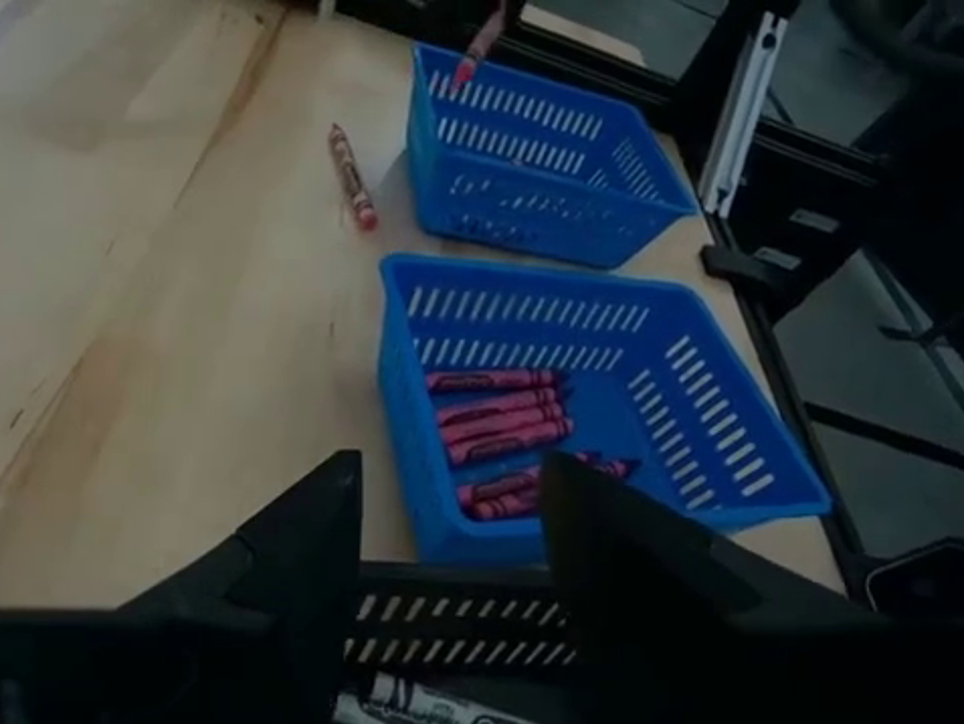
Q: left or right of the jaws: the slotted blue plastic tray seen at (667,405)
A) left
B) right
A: B
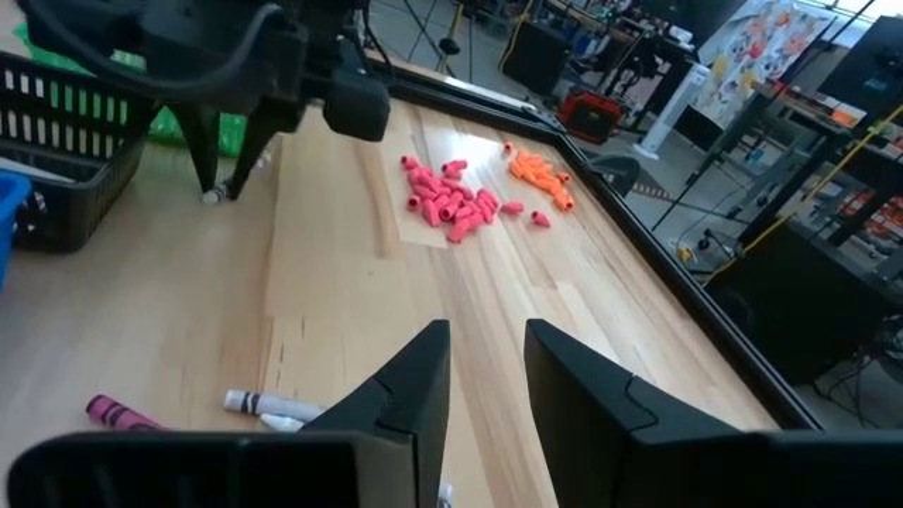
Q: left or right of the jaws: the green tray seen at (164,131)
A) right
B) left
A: B
